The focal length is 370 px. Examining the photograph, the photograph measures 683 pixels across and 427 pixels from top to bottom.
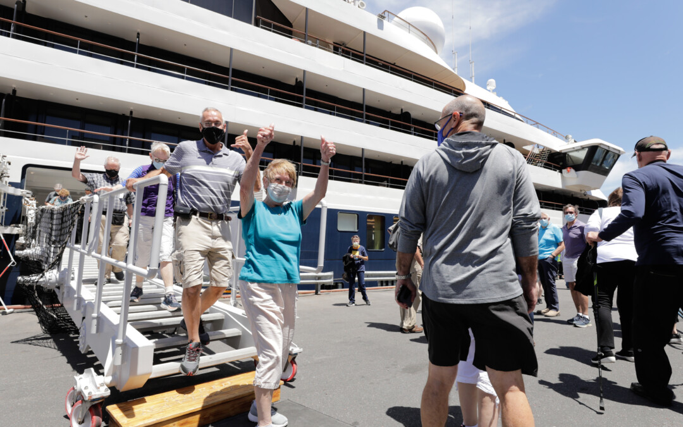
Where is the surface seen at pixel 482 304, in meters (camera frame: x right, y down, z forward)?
(0.61, 0.40, 1.62)

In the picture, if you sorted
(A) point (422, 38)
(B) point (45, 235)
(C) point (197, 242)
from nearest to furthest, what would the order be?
(C) point (197, 242)
(B) point (45, 235)
(A) point (422, 38)

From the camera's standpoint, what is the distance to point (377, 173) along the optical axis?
1658cm

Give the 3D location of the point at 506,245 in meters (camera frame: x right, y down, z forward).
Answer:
(0.76, 0.15, 1.72)

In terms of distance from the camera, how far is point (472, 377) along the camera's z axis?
2.05 meters

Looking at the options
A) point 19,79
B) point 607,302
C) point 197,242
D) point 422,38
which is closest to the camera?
point 197,242

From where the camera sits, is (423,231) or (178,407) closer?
(423,231)

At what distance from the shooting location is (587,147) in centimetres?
2142

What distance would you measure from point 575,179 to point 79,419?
25.0 m

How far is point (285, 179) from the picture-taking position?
7.97ft

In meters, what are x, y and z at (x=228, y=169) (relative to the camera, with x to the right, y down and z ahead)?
(-0.91, -0.35, 3.00)

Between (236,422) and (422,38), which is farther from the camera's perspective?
(422,38)

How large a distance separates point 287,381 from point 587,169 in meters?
24.0

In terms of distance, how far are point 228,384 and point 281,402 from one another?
0.43 meters

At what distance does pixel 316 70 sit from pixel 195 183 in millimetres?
11611

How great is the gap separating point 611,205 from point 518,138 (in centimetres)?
1830

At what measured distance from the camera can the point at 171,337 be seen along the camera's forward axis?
3010mm

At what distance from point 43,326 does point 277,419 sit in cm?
425

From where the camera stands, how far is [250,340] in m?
3.28

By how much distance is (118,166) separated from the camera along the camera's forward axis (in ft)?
15.4

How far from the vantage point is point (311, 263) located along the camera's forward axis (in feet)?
34.6

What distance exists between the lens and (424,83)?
60.6ft

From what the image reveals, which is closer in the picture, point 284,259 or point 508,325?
point 508,325
